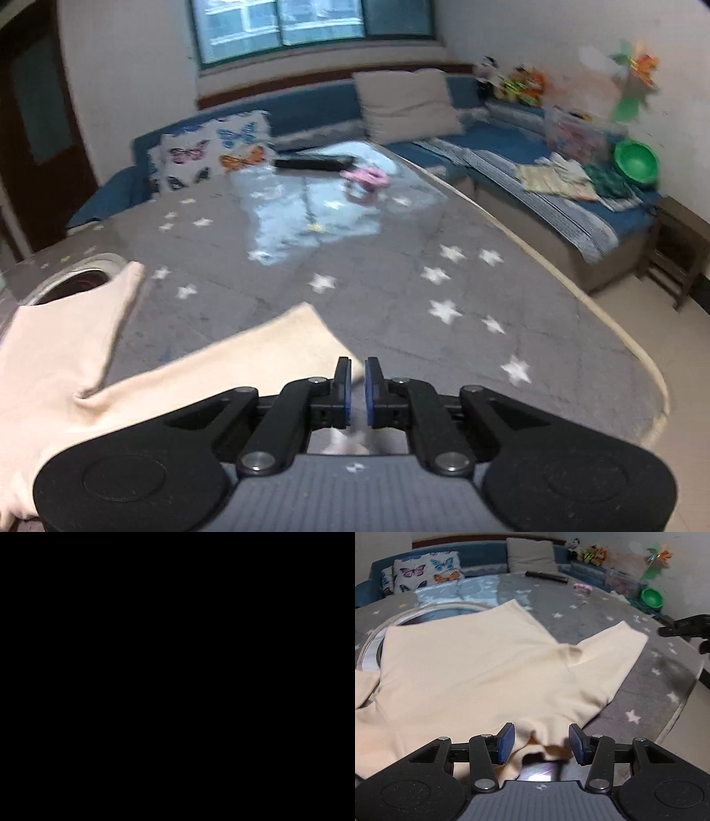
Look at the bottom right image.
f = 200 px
- depth from camera for the cream T-shirt at pixel column 478, row 674
- 24.9 centimetres
- How much further from the lens than the grey star-print tablecloth at pixel column 640, row 684 is the spot at column 633, row 629?
- 16.0 centimetres
- Can you tell how far the spot at column 505, row 546 is from the camera?
- 172.8 centimetres
